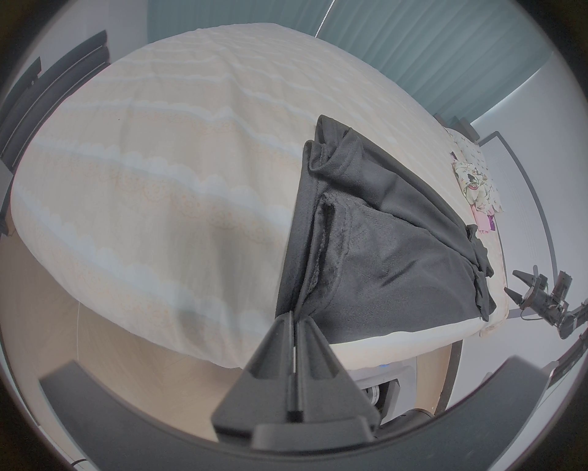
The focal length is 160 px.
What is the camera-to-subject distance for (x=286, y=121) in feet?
0.51

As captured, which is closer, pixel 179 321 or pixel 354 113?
pixel 179 321

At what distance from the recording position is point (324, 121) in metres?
0.15

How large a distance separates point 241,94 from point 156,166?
0.14 m

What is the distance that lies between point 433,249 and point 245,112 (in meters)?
0.28

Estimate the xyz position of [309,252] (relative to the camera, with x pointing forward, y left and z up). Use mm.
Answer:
(115, -12, -12)

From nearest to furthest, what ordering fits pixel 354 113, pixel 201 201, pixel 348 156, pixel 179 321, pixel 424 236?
pixel 179 321 < pixel 201 201 < pixel 348 156 < pixel 424 236 < pixel 354 113

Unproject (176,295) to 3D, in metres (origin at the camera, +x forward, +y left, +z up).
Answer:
(0.079, 0.070, -0.036)

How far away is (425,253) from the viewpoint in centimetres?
15.7

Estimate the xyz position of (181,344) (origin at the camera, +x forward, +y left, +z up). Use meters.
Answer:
(0.076, 0.071, -0.069)

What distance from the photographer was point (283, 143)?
0.468 ft

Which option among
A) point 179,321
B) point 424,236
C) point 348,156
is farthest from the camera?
point 424,236

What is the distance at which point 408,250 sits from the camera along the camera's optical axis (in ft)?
0.48

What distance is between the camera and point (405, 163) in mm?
226

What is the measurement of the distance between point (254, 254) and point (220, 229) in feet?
0.09

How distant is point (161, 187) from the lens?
0.299ft

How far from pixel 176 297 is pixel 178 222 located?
0.05 metres

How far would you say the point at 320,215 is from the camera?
12.4 cm

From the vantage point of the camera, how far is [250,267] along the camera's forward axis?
3.86 inches

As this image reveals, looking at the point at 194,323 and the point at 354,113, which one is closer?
the point at 194,323

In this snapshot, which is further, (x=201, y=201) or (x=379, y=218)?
(x=379, y=218)

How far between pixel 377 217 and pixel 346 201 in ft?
0.12

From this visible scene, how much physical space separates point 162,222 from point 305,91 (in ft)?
0.85
